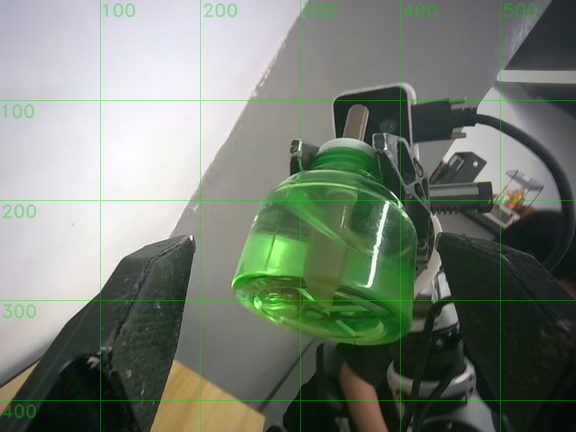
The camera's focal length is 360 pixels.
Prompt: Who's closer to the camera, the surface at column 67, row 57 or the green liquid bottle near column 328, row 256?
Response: The green liquid bottle near column 328, row 256.

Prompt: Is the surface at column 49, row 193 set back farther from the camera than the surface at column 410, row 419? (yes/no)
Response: Yes.

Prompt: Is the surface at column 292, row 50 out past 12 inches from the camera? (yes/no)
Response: Yes.

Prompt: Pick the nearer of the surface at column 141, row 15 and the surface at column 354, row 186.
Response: The surface at column 354, row 186.

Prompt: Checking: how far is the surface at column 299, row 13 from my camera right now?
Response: ~27.5 inches.

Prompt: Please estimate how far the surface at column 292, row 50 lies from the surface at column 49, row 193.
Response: ~20.9 inches.

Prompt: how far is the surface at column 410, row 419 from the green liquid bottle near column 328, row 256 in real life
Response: ~10.1 inches.

